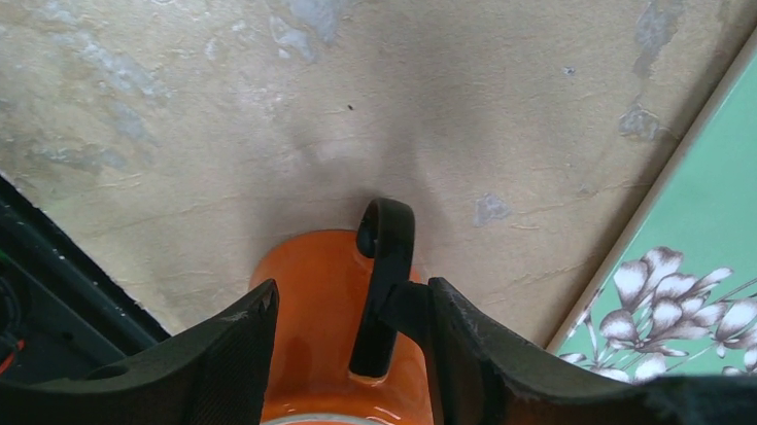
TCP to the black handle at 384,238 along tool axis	0.011 m.
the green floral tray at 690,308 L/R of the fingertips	Right.
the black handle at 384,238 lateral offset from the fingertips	Right by 0.009 m.
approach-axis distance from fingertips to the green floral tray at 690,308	0.036 m.
